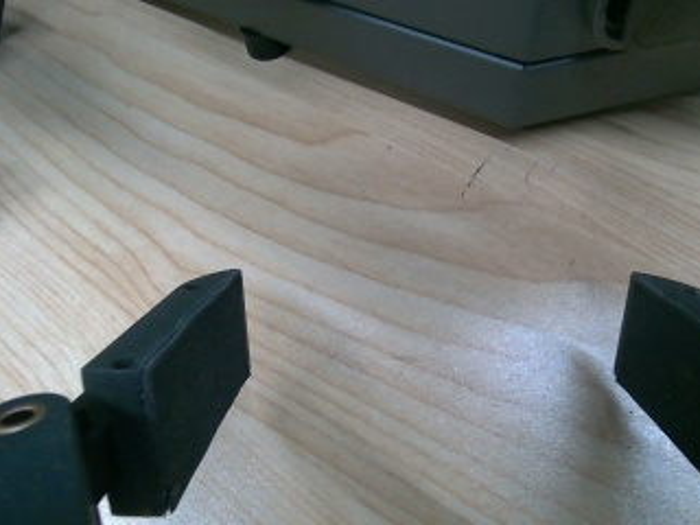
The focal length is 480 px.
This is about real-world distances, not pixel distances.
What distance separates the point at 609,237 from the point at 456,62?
9.4 cm

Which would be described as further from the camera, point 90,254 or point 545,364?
point 90,254

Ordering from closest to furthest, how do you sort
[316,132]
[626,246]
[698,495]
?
[698,495]
[626,246]
[316,132]

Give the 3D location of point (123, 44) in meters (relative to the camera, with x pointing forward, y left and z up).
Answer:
(0.286, 0.130, 0.126)

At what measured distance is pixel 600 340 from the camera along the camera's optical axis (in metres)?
0.158

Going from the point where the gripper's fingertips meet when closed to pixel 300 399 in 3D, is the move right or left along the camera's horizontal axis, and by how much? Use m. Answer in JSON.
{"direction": "left", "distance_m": 0.035}

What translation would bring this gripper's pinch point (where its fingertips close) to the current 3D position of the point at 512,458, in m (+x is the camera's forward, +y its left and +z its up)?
(0.032, -0.032, -0.054)

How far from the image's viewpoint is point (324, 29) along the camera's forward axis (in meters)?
0.231

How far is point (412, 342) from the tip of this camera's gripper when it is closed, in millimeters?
61

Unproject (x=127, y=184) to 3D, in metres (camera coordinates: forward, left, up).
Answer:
(0.225, 0.100, 0.035)

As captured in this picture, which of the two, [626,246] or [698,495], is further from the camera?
[626,246]

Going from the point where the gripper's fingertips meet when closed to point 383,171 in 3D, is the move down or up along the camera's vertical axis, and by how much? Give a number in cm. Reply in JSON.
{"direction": "up", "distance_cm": 4.7}

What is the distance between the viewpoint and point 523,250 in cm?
18.1

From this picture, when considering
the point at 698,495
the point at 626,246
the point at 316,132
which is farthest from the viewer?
the point at 316,132

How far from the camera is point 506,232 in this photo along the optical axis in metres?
0.187

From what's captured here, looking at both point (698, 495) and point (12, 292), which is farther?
point (12, 292)

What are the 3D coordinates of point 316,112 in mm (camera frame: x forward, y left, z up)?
(237, 16, 74)

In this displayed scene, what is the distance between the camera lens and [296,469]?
0.151m

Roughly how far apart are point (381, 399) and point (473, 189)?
0.097 metres

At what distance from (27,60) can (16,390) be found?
0.682ft

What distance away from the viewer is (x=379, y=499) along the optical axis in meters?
0.143

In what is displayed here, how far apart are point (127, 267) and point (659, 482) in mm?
204

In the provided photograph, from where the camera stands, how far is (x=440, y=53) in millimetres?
195

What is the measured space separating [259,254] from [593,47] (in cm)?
15.4

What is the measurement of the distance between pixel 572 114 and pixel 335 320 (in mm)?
135

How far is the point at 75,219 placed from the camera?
0.218 meters

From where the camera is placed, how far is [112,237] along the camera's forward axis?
0.210 meters
